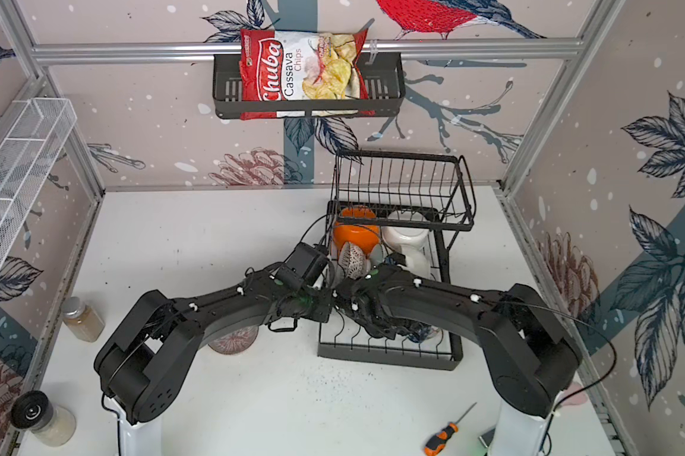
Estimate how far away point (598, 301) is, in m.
0.928
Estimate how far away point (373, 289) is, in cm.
66.8
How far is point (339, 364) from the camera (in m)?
0.902
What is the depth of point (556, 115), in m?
1.056
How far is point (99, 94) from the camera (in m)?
1.052
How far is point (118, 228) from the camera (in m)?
1.179
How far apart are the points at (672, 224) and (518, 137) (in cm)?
47.7
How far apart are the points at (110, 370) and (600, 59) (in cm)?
111.3
